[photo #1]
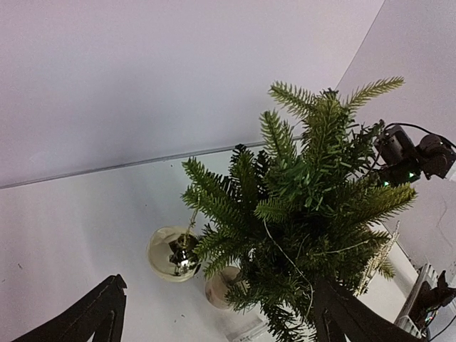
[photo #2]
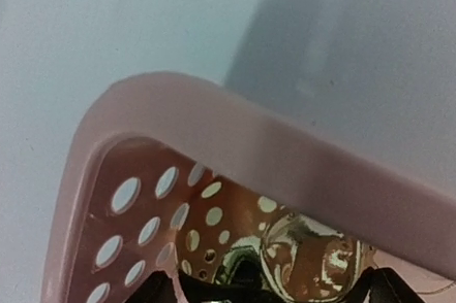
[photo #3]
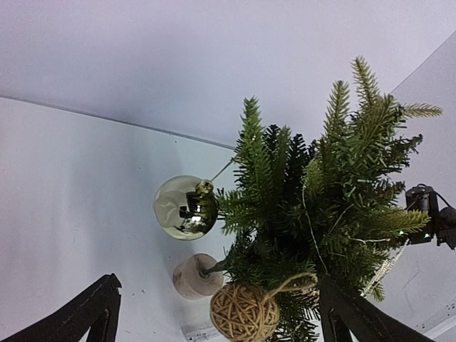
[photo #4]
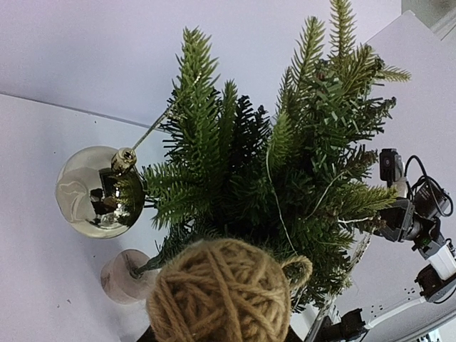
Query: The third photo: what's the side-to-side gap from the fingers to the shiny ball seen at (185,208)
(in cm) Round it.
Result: left: 3
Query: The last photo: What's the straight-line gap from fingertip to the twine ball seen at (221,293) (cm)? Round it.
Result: 4
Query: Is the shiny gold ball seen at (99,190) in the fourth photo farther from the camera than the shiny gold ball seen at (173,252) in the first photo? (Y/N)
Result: N
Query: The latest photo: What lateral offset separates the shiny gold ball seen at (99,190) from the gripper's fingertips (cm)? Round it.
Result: left: 7
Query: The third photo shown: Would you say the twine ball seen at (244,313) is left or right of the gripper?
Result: right
